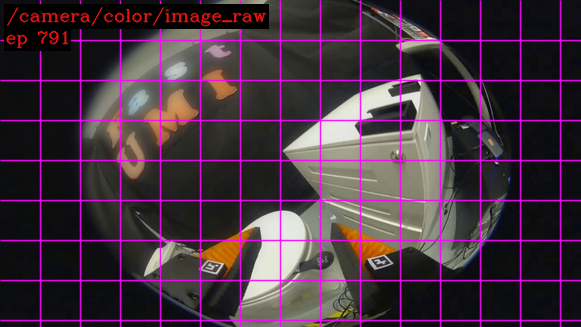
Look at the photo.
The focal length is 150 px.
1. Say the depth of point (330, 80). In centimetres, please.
Its depth is about 95.4 centimeters.
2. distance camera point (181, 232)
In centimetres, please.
Depth: 92.6 centimeters.
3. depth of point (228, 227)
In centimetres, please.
It's roughly 108.4 centimeters from the lens.
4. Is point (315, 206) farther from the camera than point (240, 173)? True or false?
true
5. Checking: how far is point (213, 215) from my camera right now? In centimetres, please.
100.7 centimeters.
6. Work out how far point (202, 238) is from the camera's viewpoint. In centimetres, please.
Estimated at 101.5 centimeters.
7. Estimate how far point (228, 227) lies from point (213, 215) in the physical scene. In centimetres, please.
Around 19.1 centimeters.
